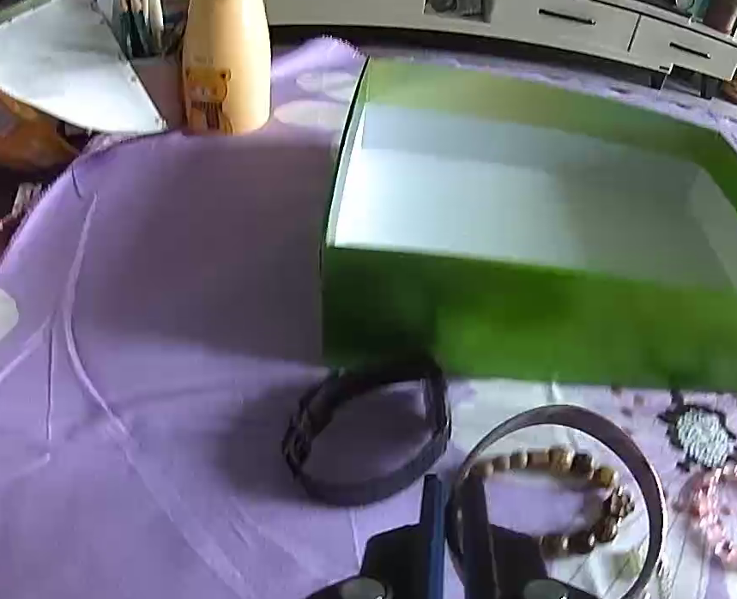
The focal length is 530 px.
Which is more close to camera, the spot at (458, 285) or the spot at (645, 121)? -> the spot at (458, 285)
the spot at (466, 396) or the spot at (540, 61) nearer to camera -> the spot at (466, 396)
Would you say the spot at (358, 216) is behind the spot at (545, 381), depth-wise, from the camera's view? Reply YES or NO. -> YES
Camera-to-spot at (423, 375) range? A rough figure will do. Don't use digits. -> two hundred sixteen millimetres
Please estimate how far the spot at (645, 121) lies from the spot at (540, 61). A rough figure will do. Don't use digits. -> one thousand seven hundred sixty-nine millimetres
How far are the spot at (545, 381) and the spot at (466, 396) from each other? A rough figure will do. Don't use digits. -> forty-one millimetres
